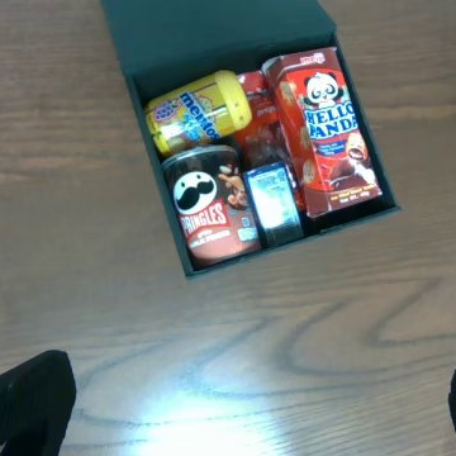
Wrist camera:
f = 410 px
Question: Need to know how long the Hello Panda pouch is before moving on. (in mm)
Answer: About 139 mm

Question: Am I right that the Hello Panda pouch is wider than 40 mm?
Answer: Yes

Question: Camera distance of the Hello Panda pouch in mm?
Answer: About 356 mm

